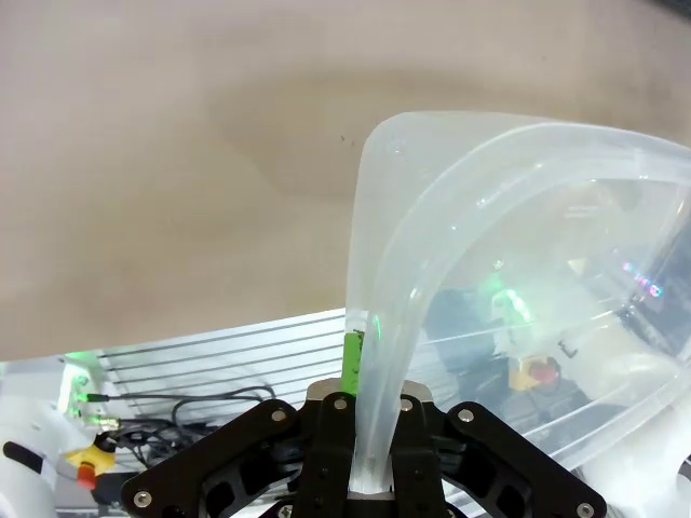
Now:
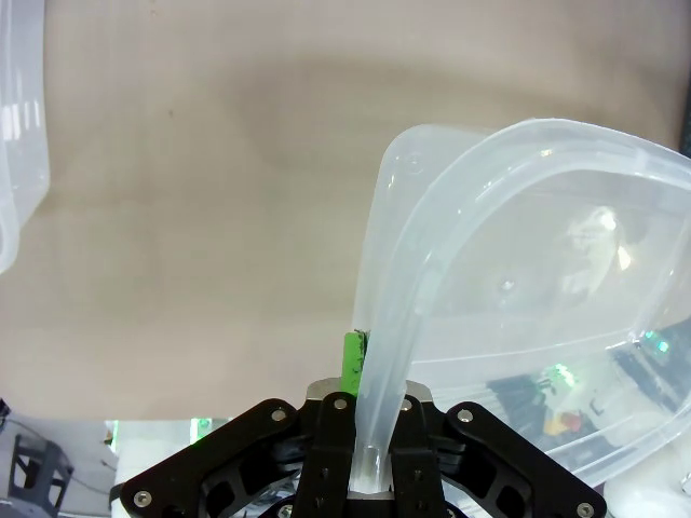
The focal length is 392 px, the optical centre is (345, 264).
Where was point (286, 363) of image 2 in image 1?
[69, 279]
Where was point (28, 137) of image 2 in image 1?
out of view
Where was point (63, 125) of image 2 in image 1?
out of view
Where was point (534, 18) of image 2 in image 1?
out of view
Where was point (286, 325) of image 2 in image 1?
[50, 224]
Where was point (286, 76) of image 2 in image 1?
out of view
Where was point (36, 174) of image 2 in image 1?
out of view
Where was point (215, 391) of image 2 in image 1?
[18, 323]
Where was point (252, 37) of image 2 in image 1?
out of view
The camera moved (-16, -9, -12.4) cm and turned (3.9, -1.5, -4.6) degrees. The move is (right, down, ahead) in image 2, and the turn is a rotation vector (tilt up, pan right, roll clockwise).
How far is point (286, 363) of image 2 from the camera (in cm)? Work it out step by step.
In image 1: (69, 279)
Lens distortion: too large to triangulate
Depth by eye ≈ 39.7 cm
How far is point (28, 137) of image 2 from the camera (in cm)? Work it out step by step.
In image 1: out of view, so can't triangulate
Depth by eye ≈ 22.8 cm
